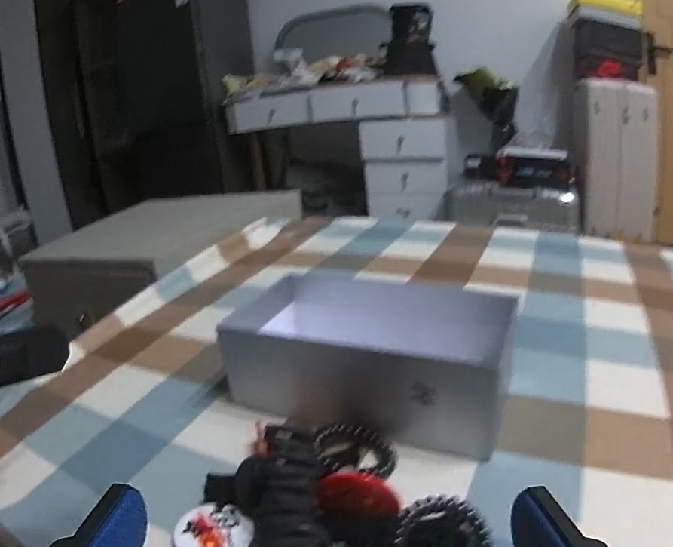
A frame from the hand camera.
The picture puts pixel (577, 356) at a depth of 33.0 centimeters.
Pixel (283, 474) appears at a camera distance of 19.1 centimeters.
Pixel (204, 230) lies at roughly 63.6 centimeters from the camera.
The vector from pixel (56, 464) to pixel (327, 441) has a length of 19.5 centimeters.
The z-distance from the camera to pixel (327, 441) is 25.8 centimeters.
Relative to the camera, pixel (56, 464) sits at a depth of 26.3 centimeters.
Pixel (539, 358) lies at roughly 33.4 centimeters from the camera.
